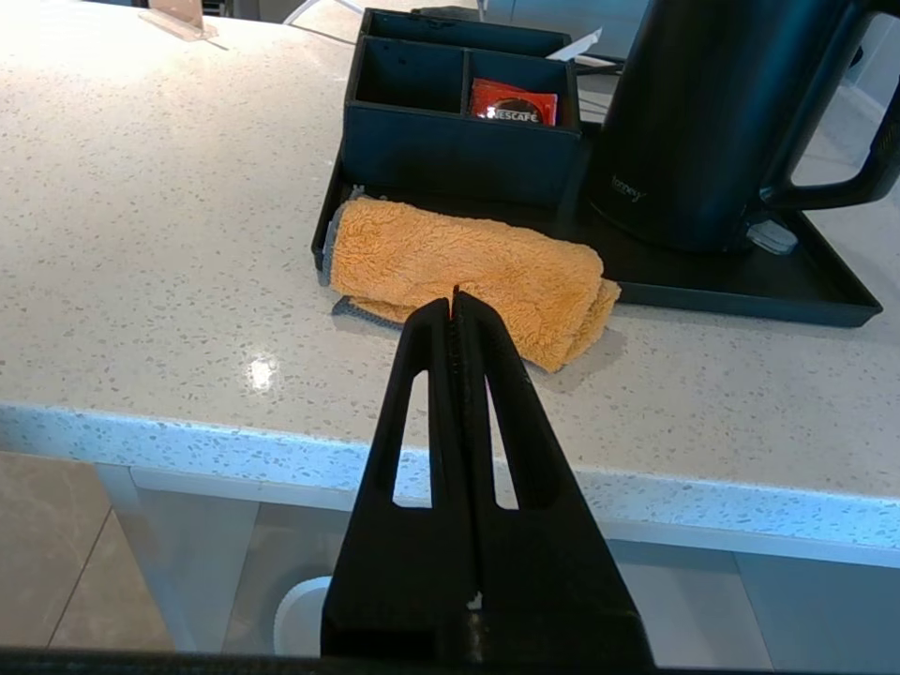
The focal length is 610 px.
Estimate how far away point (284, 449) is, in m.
0.28
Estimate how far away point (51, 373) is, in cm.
29.4
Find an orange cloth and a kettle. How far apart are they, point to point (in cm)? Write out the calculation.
Orange cloth: pixel (411, 251), depth ~ 31.9 cm
Kettle: pixel (735, 64), depth ~ 34.0 cm
Gap across the image ~ 21.5 cm
Depth gap = 34.0 - 31.9 = 2.1 cm
Straight-line distance = sqrt(gap across the image**2 + depth gap**2) = sqrt(21.5**2 + 2.1**2) = 21.6 cm
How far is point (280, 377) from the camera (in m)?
0.30
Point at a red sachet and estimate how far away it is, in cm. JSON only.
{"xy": [502, 101], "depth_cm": 45.0}
